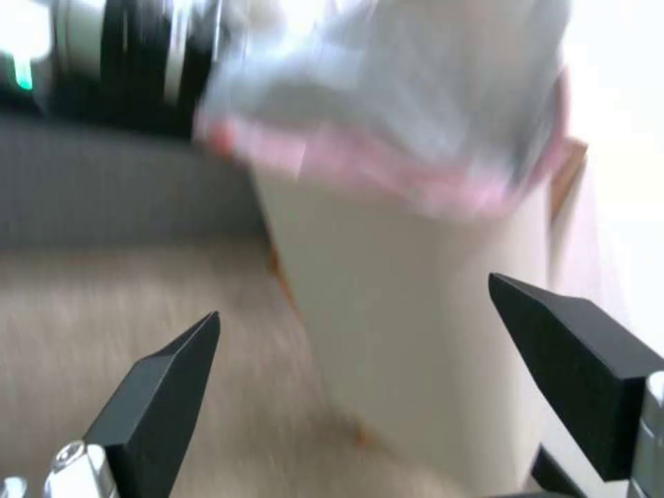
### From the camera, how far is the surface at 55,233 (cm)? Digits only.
62

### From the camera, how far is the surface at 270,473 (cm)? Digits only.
49

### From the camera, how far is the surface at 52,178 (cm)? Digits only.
58

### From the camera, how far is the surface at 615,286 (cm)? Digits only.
52

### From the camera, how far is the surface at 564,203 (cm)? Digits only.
58

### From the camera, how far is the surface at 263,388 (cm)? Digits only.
58

